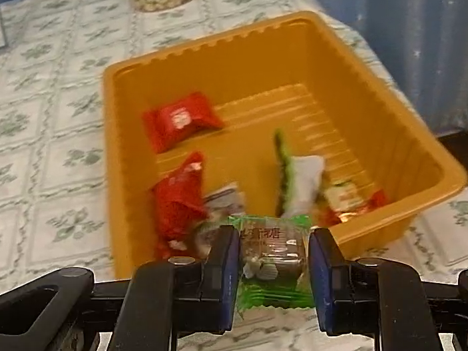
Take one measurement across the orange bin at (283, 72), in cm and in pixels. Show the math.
Real size ≈ 22.9 cm
Opposite edges: (106, 154), (425, 125)
Apparent size = √((425 - 106)² + (154 - 125)²) = 320 px
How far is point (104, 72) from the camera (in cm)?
44.9
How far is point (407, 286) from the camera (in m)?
0.09
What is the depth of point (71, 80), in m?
0.57
